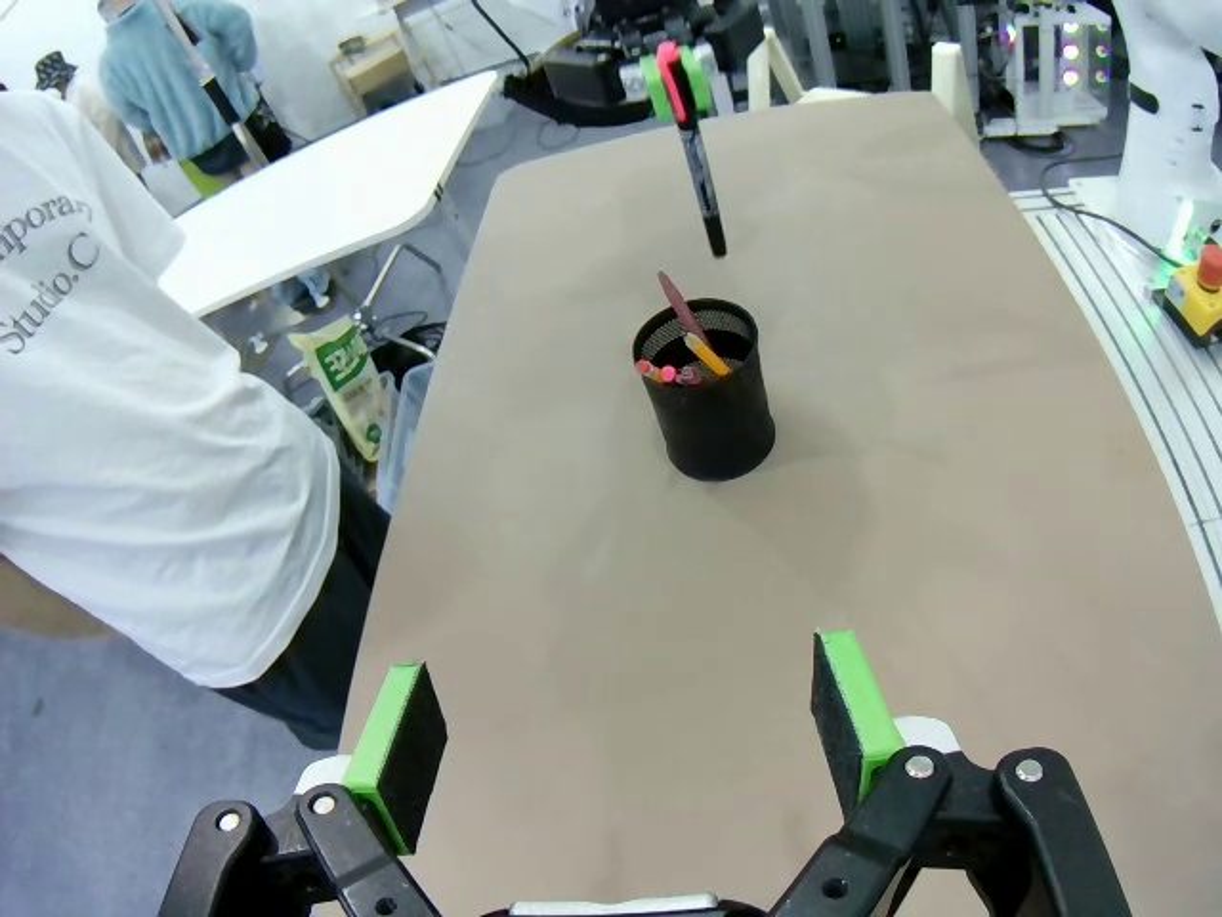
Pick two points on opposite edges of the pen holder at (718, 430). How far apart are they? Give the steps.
True span ≈ 7.3 cm
Edges: (655, 410), (761, 371)
Span in pixels = √((761 - 655)² + (410 - 371)²) = 113 px
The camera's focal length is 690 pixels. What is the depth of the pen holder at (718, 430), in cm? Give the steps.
Distance = focal length · true span / span in pixels = 690 · 7.3 / 113 = 44.6 cm
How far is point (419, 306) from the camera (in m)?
2.49
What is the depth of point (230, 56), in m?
1.95
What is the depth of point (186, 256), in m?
1.23
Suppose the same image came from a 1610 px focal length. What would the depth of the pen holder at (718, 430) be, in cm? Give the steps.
Distance = focal length · true span / span in pixels = 1610 · 7.3 / 113 = 104.0 cm
